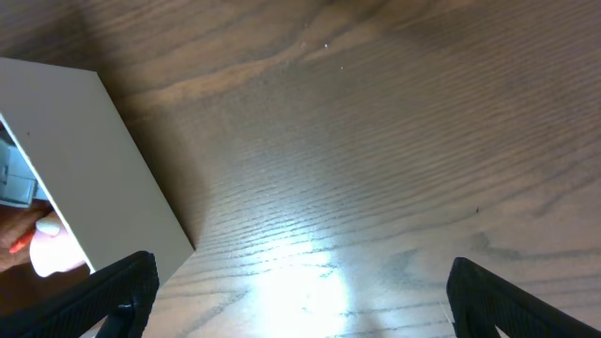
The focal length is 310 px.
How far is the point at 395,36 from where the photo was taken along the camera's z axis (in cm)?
23.6

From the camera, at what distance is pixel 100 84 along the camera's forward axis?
0.870ft

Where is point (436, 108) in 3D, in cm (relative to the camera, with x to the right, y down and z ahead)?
(11.1, -4.7, 24.3)

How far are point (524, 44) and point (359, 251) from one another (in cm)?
20.9

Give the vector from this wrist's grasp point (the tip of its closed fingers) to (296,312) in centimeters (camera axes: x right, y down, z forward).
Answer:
(-0.1, 10.4, 19.6)

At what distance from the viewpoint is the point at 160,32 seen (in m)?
0.254

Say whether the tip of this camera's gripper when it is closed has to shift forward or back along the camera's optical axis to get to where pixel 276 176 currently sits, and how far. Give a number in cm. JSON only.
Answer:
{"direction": "forward", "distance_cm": 17.3}

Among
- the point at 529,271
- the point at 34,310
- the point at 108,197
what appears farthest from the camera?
the point at 529,271

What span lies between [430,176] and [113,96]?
285mm

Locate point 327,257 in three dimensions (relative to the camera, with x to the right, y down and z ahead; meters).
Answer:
(0.027, 0.082, 0.277)

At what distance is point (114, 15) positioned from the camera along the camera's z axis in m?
0.255

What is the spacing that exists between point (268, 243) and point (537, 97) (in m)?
0.251

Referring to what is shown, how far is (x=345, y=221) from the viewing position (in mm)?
269

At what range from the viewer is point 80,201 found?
0.193 m

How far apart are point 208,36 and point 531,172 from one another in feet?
0.938

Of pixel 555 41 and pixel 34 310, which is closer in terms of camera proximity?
pixel 34 310

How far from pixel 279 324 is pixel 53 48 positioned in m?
0.327

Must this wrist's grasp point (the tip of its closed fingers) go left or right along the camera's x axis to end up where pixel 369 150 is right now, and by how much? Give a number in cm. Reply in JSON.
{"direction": "right", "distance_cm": 6.0}

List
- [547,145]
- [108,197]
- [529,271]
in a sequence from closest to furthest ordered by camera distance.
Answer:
[108,197] → [547,145] → [529,271]

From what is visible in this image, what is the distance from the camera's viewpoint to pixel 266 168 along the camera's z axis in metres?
0.267

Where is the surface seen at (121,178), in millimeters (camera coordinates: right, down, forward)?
(-138, 9, 238)

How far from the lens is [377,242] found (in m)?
0.269

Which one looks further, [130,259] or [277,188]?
[277,188]

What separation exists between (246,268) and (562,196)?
27.6 cm

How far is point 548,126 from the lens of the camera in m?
0.236

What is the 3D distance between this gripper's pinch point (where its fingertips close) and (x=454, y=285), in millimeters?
47

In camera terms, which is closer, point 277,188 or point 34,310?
point 34,310
